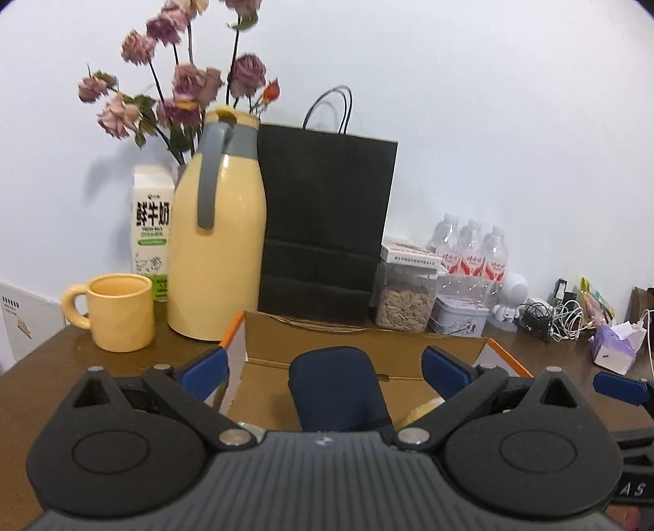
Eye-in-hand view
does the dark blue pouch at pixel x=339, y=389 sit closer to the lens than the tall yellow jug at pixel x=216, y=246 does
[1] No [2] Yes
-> 2
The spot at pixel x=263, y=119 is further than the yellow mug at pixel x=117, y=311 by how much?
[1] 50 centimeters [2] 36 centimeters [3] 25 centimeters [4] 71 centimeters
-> 3
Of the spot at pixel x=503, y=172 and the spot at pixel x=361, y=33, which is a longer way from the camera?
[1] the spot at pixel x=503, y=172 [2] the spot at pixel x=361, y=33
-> 1
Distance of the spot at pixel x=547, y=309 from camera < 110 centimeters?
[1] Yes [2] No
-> 1
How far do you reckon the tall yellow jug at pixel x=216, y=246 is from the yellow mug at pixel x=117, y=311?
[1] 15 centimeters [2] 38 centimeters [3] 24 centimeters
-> 1
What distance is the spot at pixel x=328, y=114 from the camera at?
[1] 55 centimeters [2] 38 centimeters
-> 1
